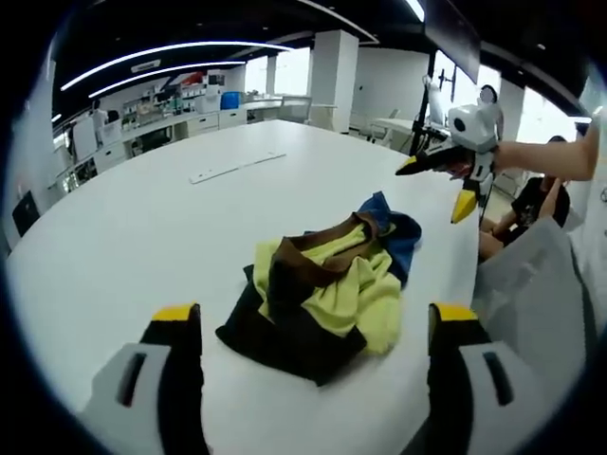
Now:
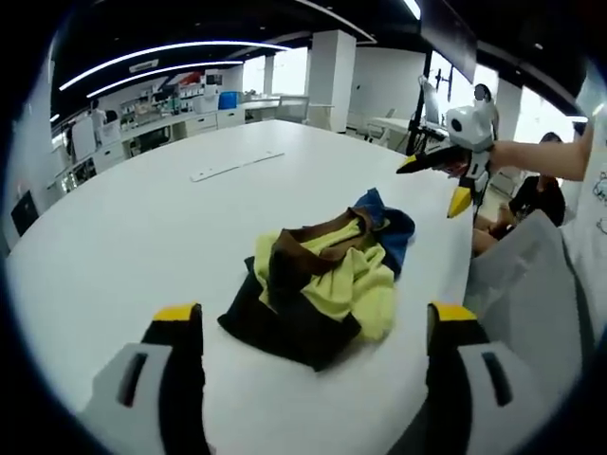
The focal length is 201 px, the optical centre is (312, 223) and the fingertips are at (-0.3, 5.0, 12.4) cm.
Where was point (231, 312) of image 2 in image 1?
[230, 324]
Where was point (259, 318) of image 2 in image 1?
[258, 331]
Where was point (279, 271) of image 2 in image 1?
[279, 282]
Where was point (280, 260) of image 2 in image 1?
[280, 270]
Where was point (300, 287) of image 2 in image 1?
[301, 300]
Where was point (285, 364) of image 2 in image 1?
[284, 378]
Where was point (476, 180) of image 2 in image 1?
[481, 183]
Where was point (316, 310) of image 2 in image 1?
[317, 324]
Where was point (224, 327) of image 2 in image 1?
[222, 340]
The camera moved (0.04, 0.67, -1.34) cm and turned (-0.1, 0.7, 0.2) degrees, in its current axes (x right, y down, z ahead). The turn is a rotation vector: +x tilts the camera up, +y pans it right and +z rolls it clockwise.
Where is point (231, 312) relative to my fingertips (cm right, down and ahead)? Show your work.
In image 1: (230, 324)
Lens distortion: too large to triangulate
Depth by eye ≈ 17.3 cm
Right of the camera ≈ -8.0 cm
Down from the camera ≈ 8.8 cm
From the fingertips = (right, down, depth) - fingertips = (-8.0, 8.8, 17.3) - (-0.3, 5.0, 12.4) = (-7.7, 3.8, 4.9) cm
Between the fingers? no
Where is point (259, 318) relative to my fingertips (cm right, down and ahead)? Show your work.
In image 1: (258, 331)
Lens distortion: too large to triangulate
Depth by eye ≈ 16.9 cm
Right of the camera ≈ -5.0 cm
Down from the camera ≈ 9.0 cm
From the fingertips = (right, down, depth) - fingertips = (-5.0, 9.0, 16.9) - (-0.3, 5.0, 12.4) = (-4.7, 4.0, 4.5) cm
Between the fingers? no
